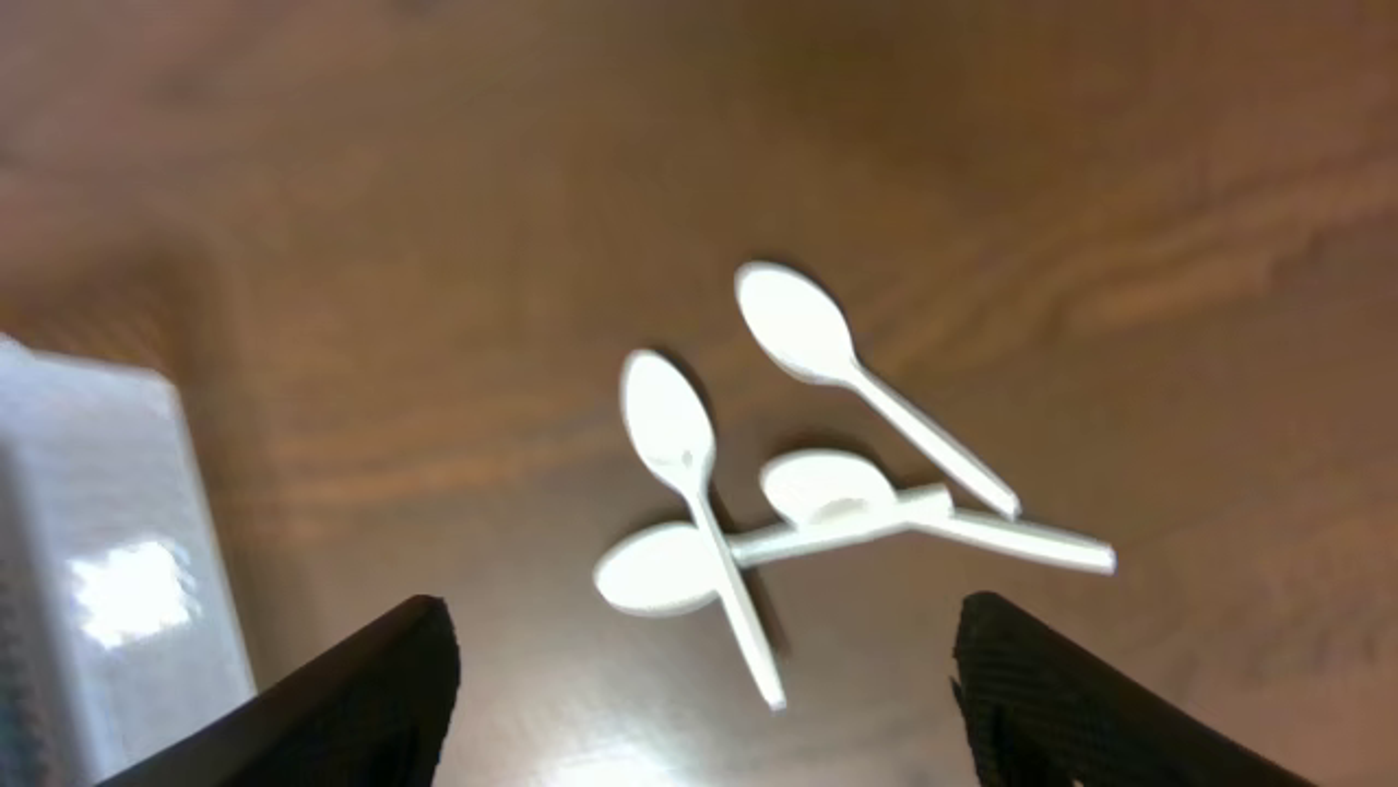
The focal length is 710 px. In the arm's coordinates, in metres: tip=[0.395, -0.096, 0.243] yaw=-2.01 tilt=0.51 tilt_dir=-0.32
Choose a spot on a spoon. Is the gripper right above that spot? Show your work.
Spoon: pixel (662, 407)
Going straight down, the gripper lands at: (728, 504)
Gap right in the picture ≈ -0.033 m
Gap up in the picture ≈ 0.047 m
Picture right, in the arm's axes = (cos(yaw), sin(yaw)) = (cos(-2.01), sin(-2.01)) = (-0.425, -0.905)
Picture up, in the arm's axes = (-sin(yaw), cos(yaw)) = (0.905, -0.425)
Move = gap right * picture right + gap up * picture up = -0.033 * (-0.425, -0.905) + 0.047 * (0.905, -0.425) = (0.057, 0.010) m
Goal = tip + move = (0.395, -0.096) + (0.057, 0.010) = (0.452, -0.086) m
Length of the move = sqrt(0.057^2 + 0.010^2) = 0.058 m
Lined up (within 0.02 m)? 0.058 >= 0.02, so no
